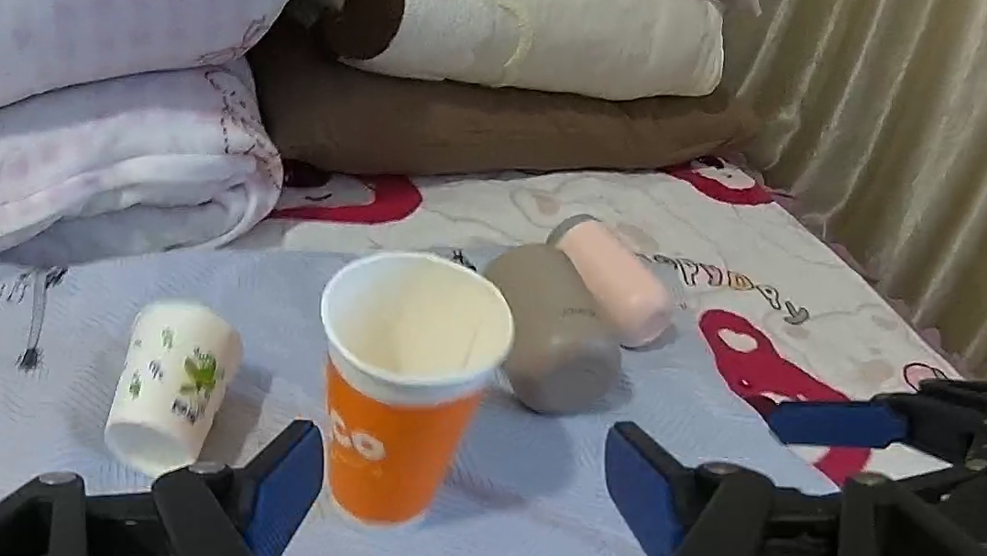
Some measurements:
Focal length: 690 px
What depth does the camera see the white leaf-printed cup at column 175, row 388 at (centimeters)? 33.0 centimeters.
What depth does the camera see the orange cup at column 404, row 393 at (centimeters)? 26.8 centimeters.
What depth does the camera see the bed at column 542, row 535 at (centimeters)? 36.5 centimeters.
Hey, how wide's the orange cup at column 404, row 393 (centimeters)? 7.0 centimeters.
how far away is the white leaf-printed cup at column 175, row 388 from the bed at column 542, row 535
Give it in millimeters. 216 millimeters.
